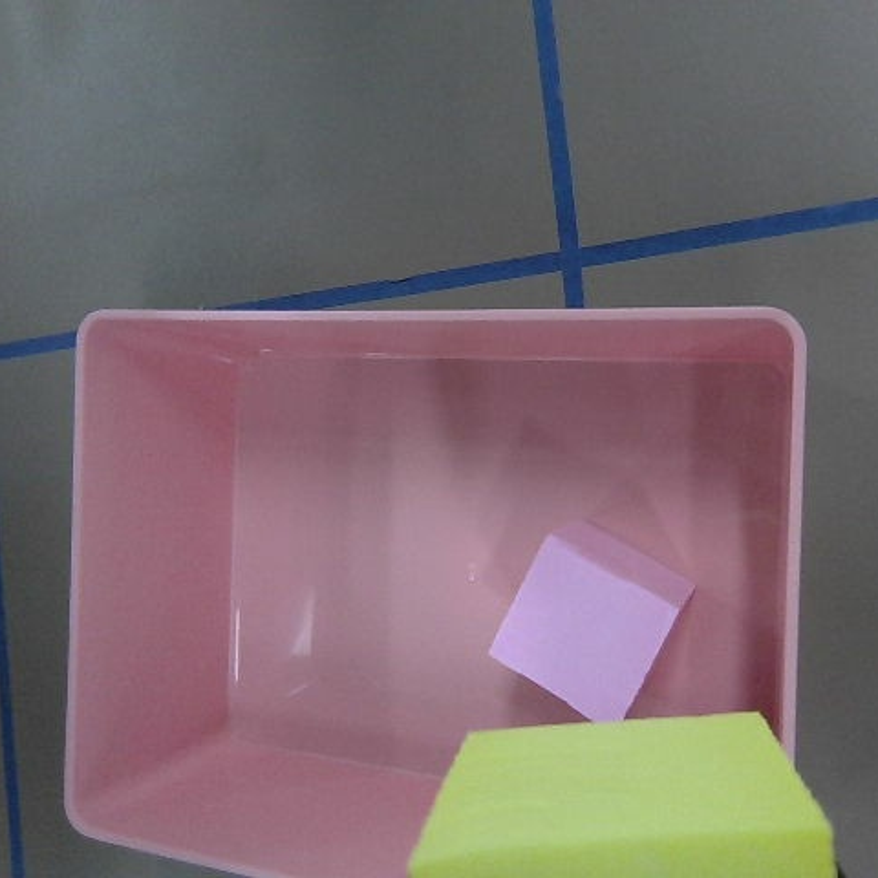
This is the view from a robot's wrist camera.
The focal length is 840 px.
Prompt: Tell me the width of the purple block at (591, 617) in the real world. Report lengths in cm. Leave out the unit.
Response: 6.4

